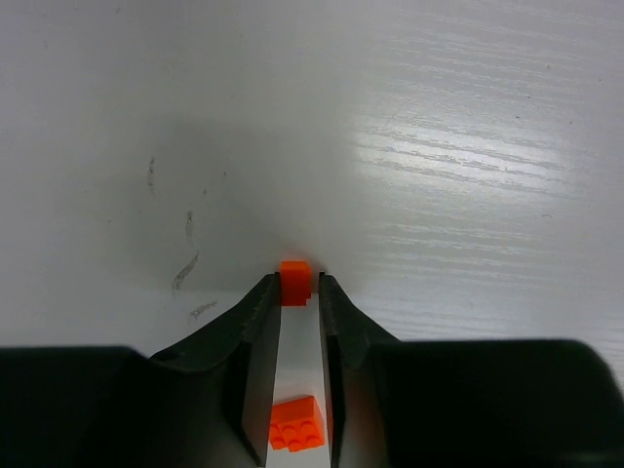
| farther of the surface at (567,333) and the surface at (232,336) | surface at (567,333) |
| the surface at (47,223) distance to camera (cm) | 14 |
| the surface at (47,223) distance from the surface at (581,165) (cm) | 20 |
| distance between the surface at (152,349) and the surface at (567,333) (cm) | 17 |
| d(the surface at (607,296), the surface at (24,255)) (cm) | 23 |
